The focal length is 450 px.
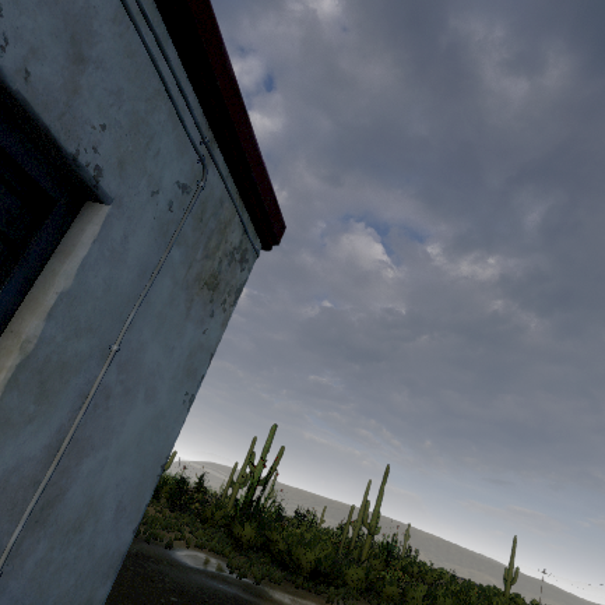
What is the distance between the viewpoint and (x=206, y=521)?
27.5 metres

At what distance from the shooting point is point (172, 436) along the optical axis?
9.24ft

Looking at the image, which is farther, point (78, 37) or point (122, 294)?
point (122, 294)

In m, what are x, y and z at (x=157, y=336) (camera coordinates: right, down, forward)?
(-0.78, 0.19, 2.46)

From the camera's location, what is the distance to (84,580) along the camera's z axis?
2278mm

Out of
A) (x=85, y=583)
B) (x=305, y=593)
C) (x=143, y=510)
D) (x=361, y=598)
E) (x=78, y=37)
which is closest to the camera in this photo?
(x=78, y=37)

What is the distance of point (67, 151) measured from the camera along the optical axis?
173cm

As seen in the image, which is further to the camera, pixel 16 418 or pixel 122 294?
pixel 122 294

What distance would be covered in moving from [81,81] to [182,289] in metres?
1.13

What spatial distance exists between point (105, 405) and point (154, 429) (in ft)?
1.65

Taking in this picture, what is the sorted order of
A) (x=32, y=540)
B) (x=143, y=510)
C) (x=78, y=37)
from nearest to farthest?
(x=78, y=37), (x=32, y=540), (x=143, y=510)

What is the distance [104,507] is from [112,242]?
4.54 feet

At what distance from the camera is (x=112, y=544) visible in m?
2.44

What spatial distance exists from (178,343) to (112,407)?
0.56m

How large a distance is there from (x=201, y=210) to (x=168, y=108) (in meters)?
0.57

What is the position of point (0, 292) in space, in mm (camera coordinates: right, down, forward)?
(-1102, -27, 1707)

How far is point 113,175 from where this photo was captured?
6.43ft

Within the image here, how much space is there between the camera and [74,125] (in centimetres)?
174

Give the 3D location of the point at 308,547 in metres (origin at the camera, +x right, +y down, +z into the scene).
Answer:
(0.27, 11.01, 19.21)

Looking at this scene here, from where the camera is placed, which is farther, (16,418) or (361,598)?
(361,598)

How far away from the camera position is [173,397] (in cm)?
274

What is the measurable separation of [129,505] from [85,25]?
230 centimetres

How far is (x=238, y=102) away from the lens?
260 centimetres
